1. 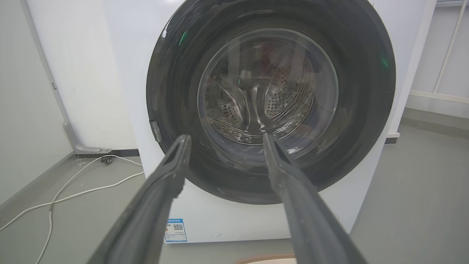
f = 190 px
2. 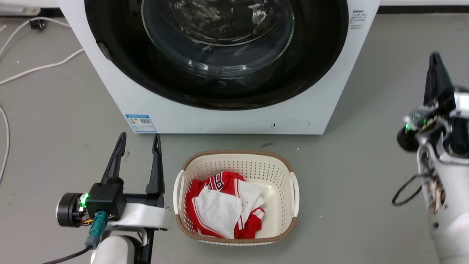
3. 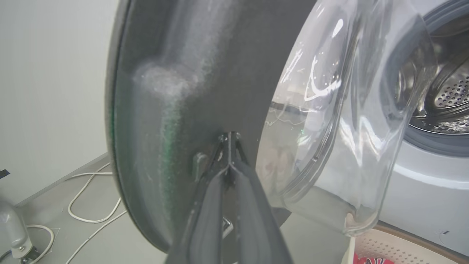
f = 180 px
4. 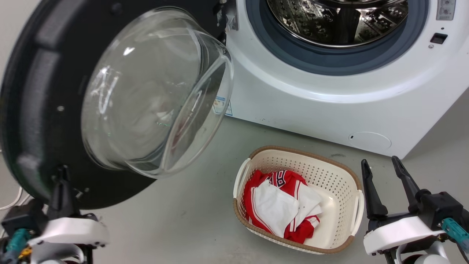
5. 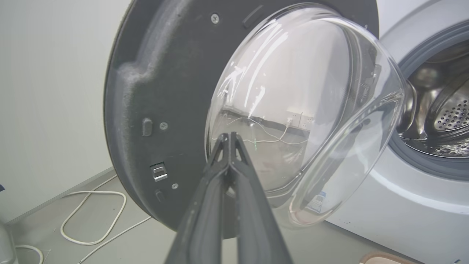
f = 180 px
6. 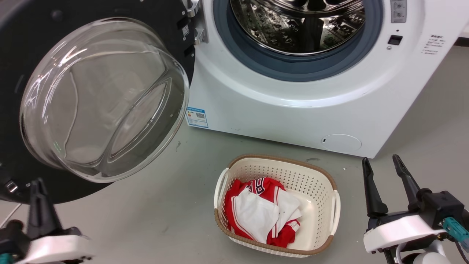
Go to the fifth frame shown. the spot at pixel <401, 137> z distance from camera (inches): 17
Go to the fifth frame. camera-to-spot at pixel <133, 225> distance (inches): 26
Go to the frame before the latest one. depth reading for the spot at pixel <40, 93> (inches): 22
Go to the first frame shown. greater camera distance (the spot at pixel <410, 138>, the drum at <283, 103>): spot at pixel <410, 138>
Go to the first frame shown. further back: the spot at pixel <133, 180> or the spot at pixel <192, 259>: spot at pixel <133, 180>
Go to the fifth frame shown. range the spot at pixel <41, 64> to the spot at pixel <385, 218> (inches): 46
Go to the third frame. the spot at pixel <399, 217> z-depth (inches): 20
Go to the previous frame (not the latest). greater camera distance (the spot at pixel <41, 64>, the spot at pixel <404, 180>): spot at pixel <41, 64>
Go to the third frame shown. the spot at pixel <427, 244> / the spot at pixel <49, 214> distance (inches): 47
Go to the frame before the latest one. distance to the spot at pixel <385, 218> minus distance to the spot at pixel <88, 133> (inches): -10
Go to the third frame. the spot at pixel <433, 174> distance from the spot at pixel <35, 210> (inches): 52
